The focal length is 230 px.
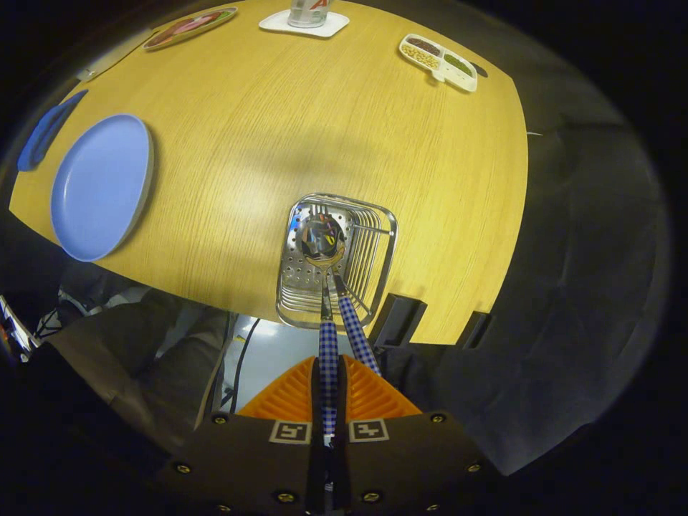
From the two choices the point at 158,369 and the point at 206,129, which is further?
the point at 158,369

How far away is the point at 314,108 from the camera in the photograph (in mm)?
212

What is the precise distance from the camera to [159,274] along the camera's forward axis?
0.703 feet

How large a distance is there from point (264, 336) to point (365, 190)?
0.843 m

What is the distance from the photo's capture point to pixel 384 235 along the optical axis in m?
0.261

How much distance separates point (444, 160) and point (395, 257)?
166mm

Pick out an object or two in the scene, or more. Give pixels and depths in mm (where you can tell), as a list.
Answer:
- spoon (325,287)
- fork (356,332): 146 mm
- wire cutlery holder (383,247)
- blue plate (99,188)

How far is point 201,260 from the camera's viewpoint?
0.224 m

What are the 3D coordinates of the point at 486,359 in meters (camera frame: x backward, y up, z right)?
(-0.412, -0.270, 0.341)

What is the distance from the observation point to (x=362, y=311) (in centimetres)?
28.2

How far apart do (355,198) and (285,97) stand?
0.171 metres

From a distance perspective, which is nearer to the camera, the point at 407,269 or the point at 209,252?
the point at 209,252

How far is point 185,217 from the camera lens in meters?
0.210

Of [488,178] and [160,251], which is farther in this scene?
[488,178]

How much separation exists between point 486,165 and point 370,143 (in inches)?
7.62

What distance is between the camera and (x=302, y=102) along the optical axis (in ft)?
0.680

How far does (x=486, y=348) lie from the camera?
15.91 inches

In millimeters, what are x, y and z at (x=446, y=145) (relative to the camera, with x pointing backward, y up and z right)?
(-255, 175, 141)
